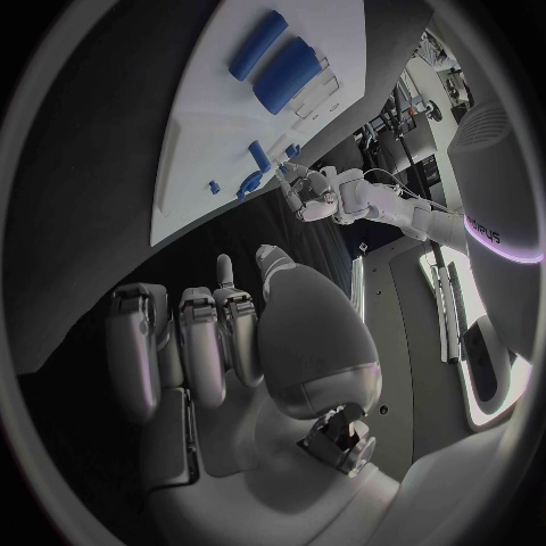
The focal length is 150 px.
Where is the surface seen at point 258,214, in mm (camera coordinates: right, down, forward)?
(-66, -287, 914)

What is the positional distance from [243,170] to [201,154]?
0.134 metres

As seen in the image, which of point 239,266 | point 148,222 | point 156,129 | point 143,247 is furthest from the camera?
point 239,266

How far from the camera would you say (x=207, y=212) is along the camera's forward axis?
1.039 ft

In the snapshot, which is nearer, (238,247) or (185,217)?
(185,217)

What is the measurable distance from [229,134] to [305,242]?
1.389 metres

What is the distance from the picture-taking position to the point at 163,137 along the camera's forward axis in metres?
0.094

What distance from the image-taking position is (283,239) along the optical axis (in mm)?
1109

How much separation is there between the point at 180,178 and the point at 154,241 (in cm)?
14.5

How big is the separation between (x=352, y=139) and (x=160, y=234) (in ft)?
5.337

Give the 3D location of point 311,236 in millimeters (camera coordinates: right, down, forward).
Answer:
(466, -327, 1651)

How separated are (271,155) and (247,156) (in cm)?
10.0

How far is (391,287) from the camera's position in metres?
2.349

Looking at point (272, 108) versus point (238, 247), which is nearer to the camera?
point (272, 108)

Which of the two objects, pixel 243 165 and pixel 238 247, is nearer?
pixel 243 165

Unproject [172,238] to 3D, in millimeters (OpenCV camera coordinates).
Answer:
(-212, -60, 291)

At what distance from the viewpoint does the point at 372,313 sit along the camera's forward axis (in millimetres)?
2325

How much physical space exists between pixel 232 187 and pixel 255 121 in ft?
0.484

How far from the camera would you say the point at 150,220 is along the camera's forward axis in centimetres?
17.8

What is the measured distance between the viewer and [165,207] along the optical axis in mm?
150

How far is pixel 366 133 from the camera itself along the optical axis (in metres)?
1.147

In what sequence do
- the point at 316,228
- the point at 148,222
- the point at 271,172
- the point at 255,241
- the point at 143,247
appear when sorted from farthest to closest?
the point at 316,228, the point at 255,241, the point at 271,172, the point at 143,247, the point at 148,222

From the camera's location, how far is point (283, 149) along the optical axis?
289 mm
